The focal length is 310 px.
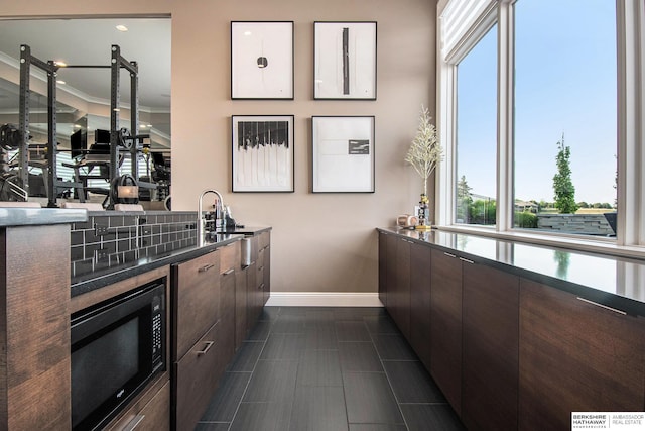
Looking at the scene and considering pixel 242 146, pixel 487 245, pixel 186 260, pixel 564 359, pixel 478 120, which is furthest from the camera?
pixel 242 146

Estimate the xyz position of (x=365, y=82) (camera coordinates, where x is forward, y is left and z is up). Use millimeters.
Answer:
(3264, -451, 1401)

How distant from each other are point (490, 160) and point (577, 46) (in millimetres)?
1000

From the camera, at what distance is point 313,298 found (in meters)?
3.29

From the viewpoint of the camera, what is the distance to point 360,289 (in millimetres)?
3318

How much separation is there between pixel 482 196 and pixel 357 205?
1.20 meters

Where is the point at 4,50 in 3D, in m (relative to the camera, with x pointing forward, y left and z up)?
(5.03, 5.16, 2.67)

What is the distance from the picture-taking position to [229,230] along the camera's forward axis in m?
2.62

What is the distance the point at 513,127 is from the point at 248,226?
2436 millimetres

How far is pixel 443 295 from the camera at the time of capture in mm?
1504

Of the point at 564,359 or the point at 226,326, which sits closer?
the point at 564,359

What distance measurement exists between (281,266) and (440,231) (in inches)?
64.9

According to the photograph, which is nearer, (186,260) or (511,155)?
(186,260)

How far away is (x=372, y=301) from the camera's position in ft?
10.9

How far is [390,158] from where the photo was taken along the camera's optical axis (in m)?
3.30

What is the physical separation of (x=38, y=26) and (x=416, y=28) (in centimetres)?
492

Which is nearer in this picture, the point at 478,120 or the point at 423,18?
the point at 478,120

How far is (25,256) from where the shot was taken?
0.47 m

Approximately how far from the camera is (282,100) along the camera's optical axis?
10.7 feet

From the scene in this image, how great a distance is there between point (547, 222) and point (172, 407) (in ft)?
6.88

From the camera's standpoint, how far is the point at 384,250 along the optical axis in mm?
2977

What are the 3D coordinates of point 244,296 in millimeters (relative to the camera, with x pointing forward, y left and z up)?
(2178, 549, -567)

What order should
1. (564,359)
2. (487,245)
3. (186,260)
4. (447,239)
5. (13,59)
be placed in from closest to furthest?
(564,359) < (186,260) < (487,245) < (447,239) < (13,59)
